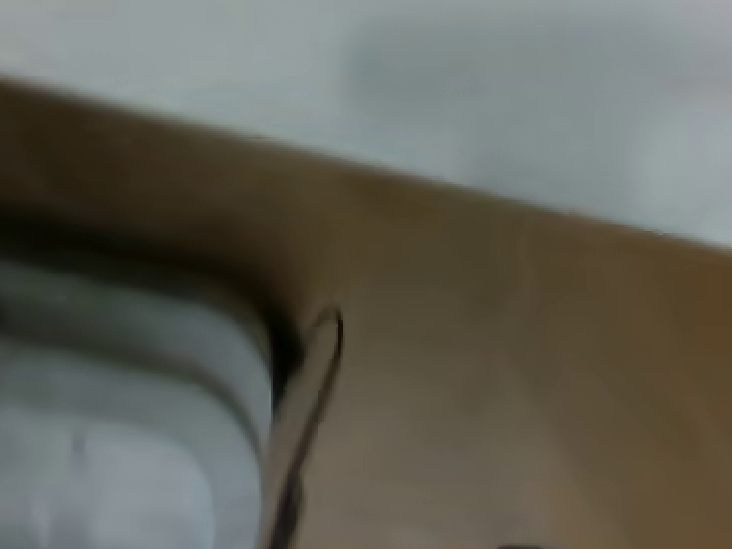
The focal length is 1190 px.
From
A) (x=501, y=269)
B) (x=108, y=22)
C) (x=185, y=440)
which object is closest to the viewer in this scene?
(x=108, y=22)

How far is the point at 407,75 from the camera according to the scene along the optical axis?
0.365 m

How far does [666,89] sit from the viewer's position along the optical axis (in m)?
0.371

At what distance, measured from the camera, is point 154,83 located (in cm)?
36.1

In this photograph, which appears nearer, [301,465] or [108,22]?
[108,22]

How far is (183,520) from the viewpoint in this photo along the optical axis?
40.0 centimetres

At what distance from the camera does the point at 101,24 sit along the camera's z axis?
0.356 m

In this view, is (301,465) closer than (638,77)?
No

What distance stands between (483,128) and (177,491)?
0.157 metres

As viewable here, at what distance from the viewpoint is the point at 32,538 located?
1.306 feet

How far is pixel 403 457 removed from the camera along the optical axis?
0.450 metres

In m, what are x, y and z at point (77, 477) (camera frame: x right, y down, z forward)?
(-0.096, 0.068, 0.394)

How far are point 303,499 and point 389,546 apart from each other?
3.8 centimetres

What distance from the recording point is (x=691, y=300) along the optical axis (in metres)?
0.444

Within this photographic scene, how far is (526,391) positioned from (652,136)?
11.7 centimetres

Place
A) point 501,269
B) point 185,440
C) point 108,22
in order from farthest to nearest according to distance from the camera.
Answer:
point 501,269, point 185,440, point 108,22

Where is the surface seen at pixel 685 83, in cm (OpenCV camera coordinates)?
(9.7, -5.8, 37.1)

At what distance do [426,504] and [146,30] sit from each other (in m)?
0.208

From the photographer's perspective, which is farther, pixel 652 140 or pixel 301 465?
pixel 301 465

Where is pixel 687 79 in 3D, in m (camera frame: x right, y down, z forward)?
(0.097, -0.059, 0.371)

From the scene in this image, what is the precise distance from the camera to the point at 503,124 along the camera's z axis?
370 mm

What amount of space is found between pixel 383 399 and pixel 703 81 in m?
0.160

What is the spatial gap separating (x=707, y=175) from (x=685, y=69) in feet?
0.110
